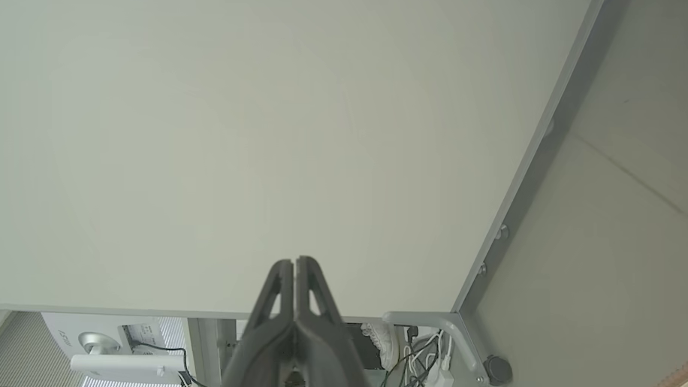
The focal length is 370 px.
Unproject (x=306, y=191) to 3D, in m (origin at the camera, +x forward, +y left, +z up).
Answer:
(0.726, 0.074, 0.002)

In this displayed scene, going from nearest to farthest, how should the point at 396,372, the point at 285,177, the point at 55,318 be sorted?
the point at 285,177, the point at 55,318, the point at 396,372

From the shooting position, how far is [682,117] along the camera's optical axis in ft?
1.844

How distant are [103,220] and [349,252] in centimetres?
52.1

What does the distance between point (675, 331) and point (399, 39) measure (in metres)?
0.567

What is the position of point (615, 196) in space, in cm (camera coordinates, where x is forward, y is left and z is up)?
(64.8, -43.2, -0.8)

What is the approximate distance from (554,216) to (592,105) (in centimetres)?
20.8

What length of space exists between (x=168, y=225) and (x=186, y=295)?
7.96 inches

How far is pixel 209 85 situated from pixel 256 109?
0.085 metres

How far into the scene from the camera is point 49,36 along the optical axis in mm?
525

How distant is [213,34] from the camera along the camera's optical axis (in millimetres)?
571

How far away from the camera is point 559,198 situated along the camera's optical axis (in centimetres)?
76.9

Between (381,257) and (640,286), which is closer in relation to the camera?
(640,286)

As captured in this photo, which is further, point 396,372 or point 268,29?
point 396,372

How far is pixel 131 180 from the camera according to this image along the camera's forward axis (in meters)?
0.658

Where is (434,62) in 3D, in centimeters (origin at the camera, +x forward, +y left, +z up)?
(64.8, -14.2, 20.8)

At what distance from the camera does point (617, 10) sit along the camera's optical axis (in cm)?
69.1

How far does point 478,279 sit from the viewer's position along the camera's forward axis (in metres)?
1.005

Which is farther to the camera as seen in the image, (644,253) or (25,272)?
(25,272)

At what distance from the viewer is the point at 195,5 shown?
0.548 m

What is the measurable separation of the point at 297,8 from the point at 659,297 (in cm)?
66.5

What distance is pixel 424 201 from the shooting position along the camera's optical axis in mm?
777

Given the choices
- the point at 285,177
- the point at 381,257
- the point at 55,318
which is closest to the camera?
the point at 285,177
